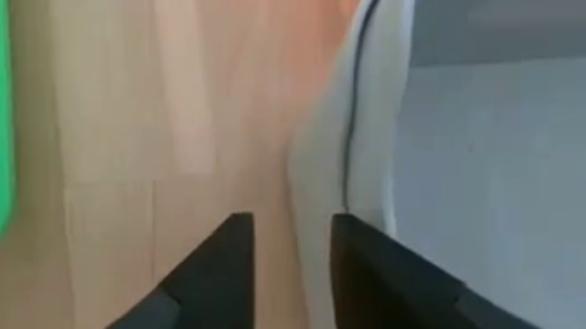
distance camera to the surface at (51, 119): 0.165 metres
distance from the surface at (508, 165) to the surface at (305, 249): 0.072 metres
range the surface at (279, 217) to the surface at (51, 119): 0.075 metres
